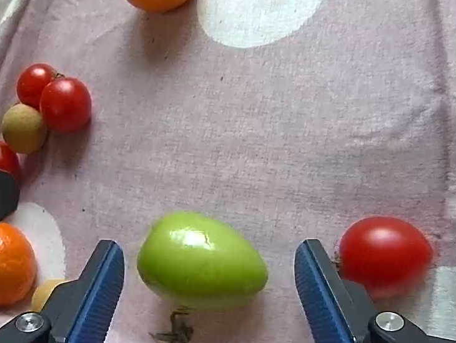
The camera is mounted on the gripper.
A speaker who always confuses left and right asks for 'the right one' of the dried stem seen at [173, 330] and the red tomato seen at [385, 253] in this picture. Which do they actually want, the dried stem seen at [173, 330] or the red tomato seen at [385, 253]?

the dried stem

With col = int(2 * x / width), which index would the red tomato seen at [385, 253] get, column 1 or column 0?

column 1

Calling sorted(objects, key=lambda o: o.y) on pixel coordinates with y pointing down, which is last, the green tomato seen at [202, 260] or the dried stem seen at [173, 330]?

the dried stem

